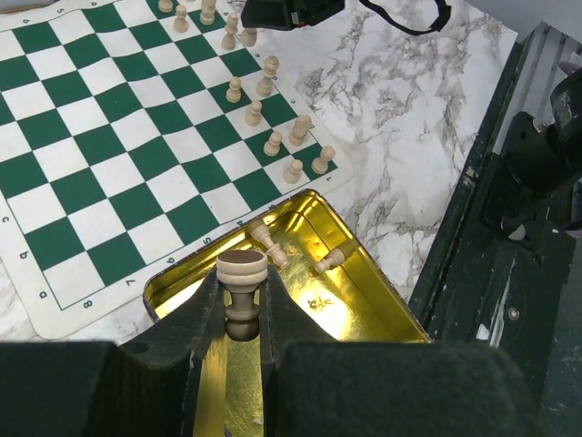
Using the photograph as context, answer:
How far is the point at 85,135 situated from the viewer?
364mm

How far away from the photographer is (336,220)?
34.3cm

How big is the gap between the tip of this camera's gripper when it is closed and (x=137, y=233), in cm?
22.5

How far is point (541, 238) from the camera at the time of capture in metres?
0.462

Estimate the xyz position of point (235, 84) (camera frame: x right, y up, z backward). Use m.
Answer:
(-0.059, 0.140, -0.408)

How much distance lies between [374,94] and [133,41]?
0.288 m

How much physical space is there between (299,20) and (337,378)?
0.353 meters

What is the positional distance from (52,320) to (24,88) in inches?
9.11

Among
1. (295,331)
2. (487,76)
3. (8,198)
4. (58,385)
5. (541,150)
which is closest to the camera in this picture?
(58,385)

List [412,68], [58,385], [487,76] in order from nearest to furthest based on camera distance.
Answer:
[58,385] → [412,68] → [487,76]

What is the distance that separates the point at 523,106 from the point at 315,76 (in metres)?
0.303

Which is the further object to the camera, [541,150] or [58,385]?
[541,150]

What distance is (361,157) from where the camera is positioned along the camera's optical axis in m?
0.446

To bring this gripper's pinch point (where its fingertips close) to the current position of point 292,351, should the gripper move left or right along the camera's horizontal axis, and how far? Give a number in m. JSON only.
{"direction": "right", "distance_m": 0.017}

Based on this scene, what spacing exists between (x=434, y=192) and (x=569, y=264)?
6.77 inches

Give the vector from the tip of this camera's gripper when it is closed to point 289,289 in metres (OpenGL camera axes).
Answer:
(0.015, -0.043, -0.206)

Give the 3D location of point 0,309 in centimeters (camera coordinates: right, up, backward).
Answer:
(-22.4, -7.0, -28.6)

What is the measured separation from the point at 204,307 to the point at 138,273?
0.253m

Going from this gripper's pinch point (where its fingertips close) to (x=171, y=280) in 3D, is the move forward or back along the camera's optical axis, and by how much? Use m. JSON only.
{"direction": "forward", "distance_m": 0.159}

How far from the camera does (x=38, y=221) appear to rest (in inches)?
12.58

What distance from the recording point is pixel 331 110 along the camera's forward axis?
1.518 feet

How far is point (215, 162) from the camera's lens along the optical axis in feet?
1.278

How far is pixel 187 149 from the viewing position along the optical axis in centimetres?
38.7

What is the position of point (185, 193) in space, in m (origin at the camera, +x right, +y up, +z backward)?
(-0.100, 0.024, -0.366)

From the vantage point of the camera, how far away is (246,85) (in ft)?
1.451

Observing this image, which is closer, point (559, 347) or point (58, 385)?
point (58, 385)

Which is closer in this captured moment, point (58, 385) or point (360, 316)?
point (58, 385)
